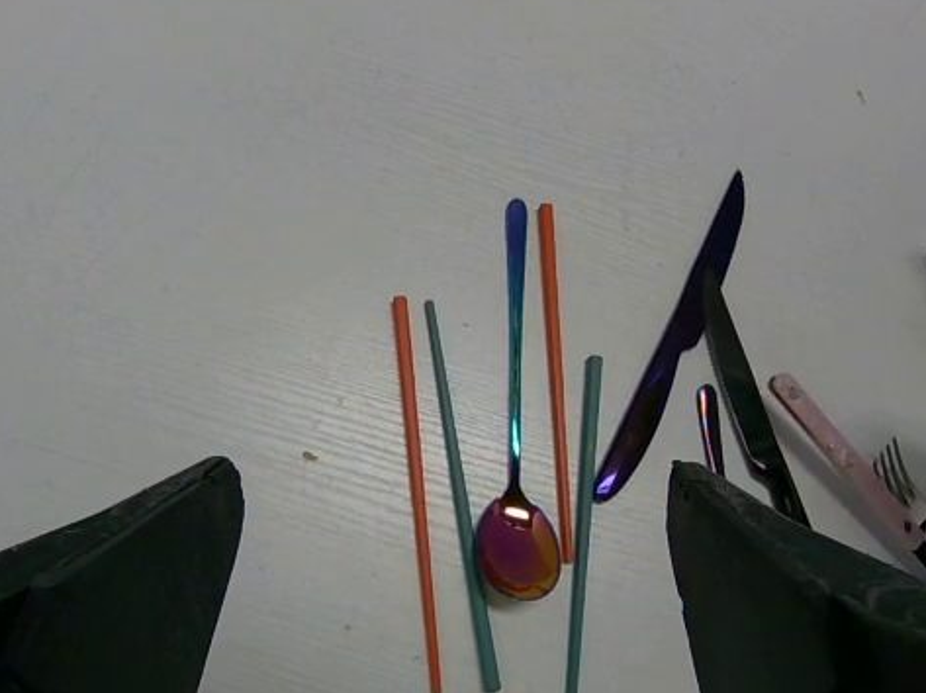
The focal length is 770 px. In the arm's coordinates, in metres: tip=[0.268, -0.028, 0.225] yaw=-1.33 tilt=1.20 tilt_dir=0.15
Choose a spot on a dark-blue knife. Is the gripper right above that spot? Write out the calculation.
Dark-blue knife: at (686, 323)
Where the gripper would land: (357, 562)
Offset right in the picture ≈ 0.169 m
Offset up in the picture ≈ 0.129 m
Picture right, in the arm's axes = (cos(yaw), sin(yaw)) = (cos(-1.33), sin(-1.33)) = (0.238, -0.971)
Picture up, in the arm's axes = (-sin(yaw), cos(yaw)) = (0.971, 0.238)
Move = offset right × picture right + offset up × picture up = 0.169 × (0.238, -0.971) + 0.129 × (0.971, 0.238) = (0.165, -0.133) m
New position = tip + move = (0.268, -0.028) + (0.165, -0.133) = (0.433, -0.161) m
Length of the move = √(0.165² + (-0.133)²) = 0.212 m
Lined up (within 0.02 m)? 0.212 ≥ 0.02, so no
